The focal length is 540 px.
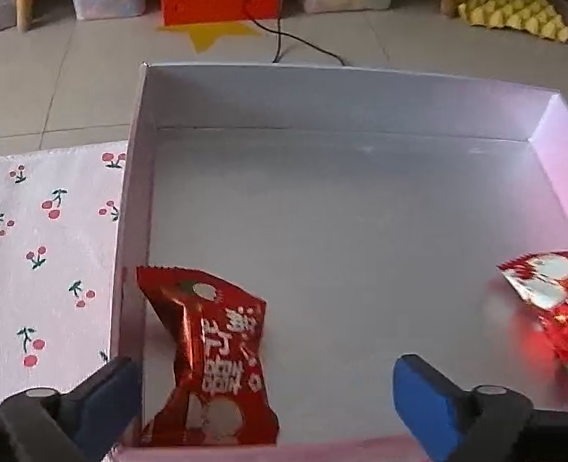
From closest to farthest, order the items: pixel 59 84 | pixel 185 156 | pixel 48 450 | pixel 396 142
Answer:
pixel 48 450 < pixel 185 156 < pixel 396 142 < pixel 59 84

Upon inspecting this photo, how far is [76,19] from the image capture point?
955 millimetres

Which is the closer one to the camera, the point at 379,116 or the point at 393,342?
the point at 393,342

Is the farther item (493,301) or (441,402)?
(493,301)

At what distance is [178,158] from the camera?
0.928 ft

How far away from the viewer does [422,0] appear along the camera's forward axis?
109.8 centimetres

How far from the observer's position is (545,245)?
0.914ft

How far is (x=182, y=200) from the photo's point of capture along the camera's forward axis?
0.27m

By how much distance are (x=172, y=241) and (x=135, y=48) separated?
0.76m

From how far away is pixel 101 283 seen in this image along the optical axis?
0.767 feet

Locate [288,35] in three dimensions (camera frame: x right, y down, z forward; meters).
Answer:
(0.010, -0.362, 0.956)

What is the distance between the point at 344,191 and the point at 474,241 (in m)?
0.07

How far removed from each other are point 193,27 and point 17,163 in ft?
2.49

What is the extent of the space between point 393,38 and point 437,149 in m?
0.76

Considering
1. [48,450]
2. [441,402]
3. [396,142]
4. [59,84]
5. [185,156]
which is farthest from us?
[59,84]

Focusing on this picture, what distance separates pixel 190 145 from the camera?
289 millimetres

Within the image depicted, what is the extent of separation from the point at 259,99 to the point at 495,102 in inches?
5.68

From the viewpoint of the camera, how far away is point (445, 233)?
0.28m

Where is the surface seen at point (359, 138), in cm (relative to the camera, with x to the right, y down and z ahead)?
(4.4, -5.3, 30.9)

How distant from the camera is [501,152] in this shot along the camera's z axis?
319mm

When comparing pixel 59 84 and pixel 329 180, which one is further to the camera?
pixel 59 84

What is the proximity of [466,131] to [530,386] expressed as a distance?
163mm

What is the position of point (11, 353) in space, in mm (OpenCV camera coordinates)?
(-117, 53, 207)
